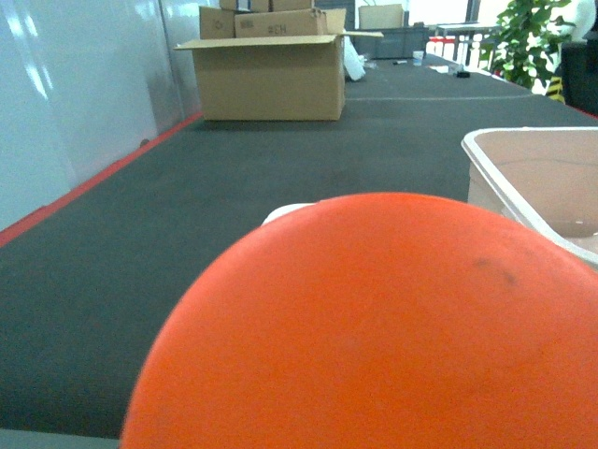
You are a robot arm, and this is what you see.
Prompt: Tell me the distance from the viewpoint to the spot at (x=169, y=90).
[A] 52.7 centimetres
[B] 80.5 centimetres
[C] 187.7 centimetres
[D] 122.9 centimetres
Response: D

Prompt: The spot at (x=558, y=170) nearer to the lens than the spot at (x=538, y=426)?
[A] Yes
[B] No
Response: B

Prompt: Please determine how far apart the spot at (x=201, y=114) and the spot at (x=411, y=335) are.
[A] 77.8 centimetres
[B] 146.6 centimetres
[C] 21.9 centimetres
[D] 41.3 centimetres
Response: B

Prompt: Verify: the spot at (x=329, y=39) has smaller depth from the camera than the spot at (x=225, y=36).
[A] No
[B] Yes
Response: B

